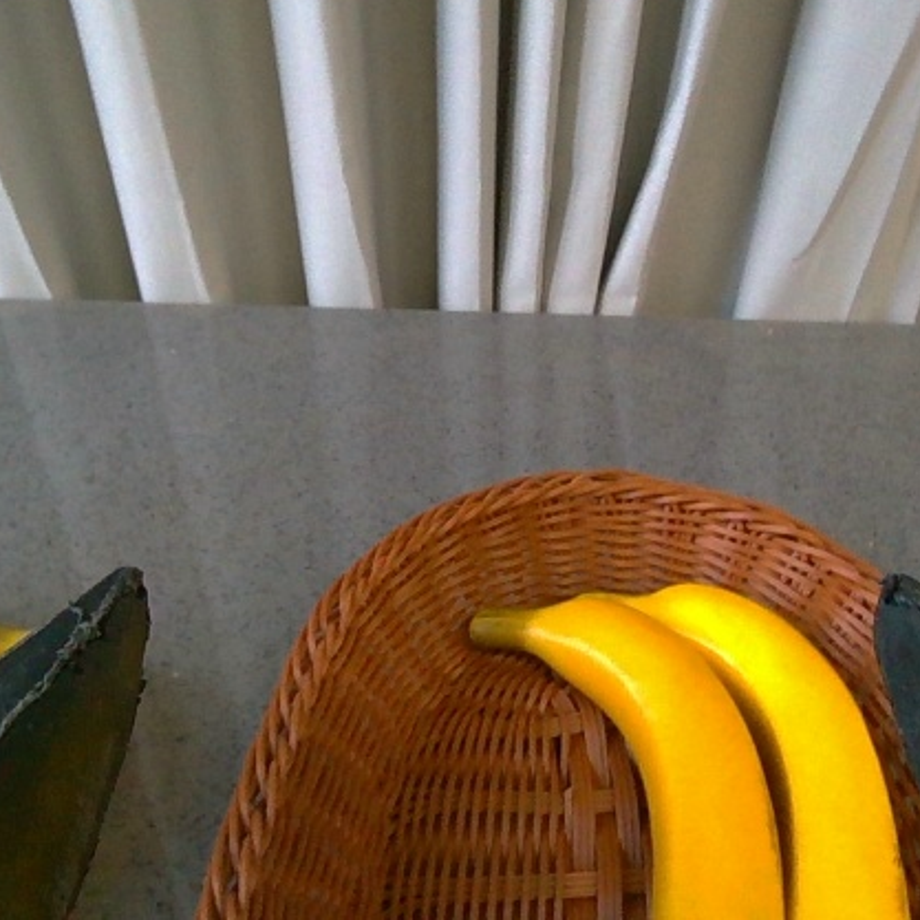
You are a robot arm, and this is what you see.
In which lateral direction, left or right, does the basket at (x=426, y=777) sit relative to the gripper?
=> left
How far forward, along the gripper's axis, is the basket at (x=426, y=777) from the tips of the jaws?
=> 136 mm
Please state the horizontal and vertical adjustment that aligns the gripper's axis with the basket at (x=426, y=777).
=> 13 mm left, 215 mm down
